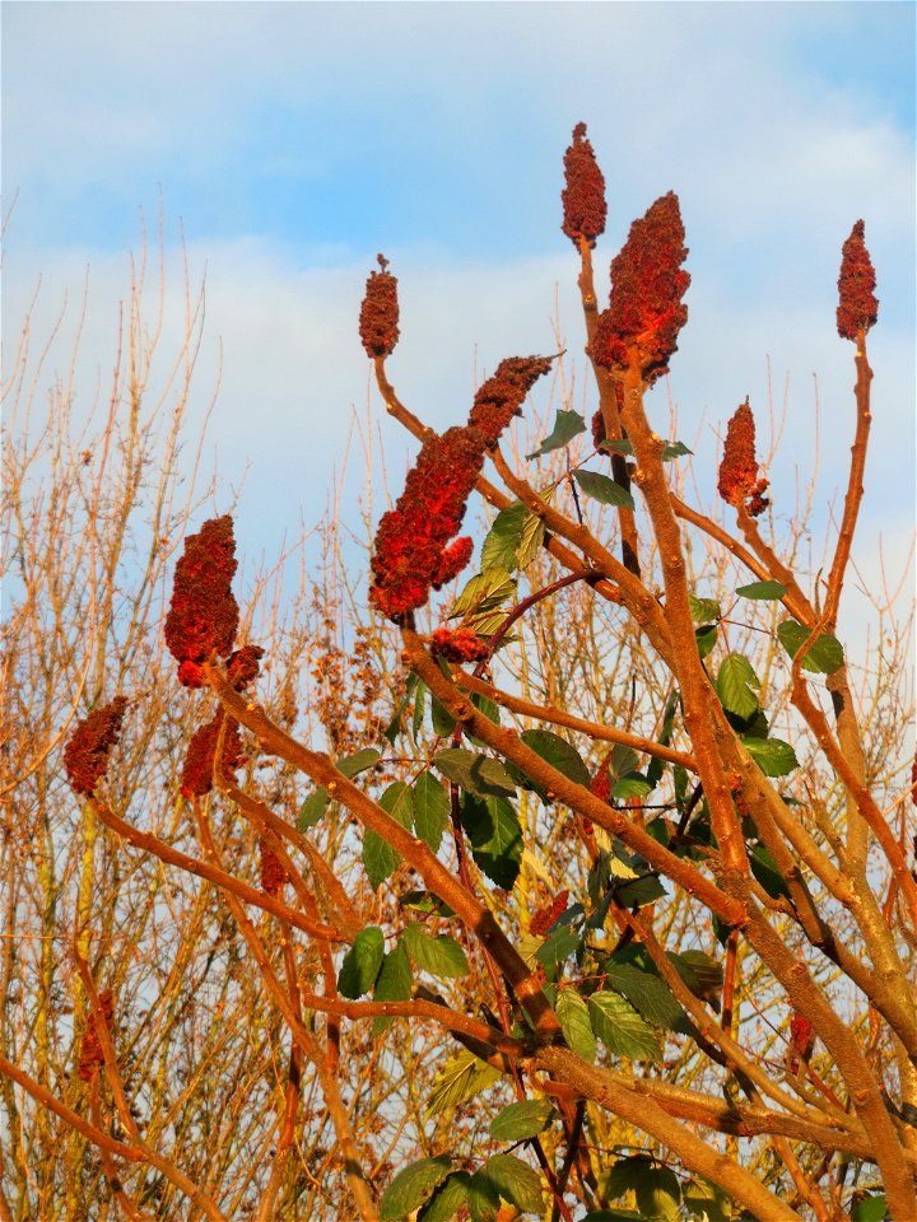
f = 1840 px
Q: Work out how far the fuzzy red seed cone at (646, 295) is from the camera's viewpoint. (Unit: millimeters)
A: about 1447 millimeters
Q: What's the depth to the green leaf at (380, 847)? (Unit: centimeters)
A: about 166.1 centimeters
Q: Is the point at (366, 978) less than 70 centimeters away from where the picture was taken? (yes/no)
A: no
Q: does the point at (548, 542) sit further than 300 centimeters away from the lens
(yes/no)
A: no
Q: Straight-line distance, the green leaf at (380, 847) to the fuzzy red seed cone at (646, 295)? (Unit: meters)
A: about 0.554 meters
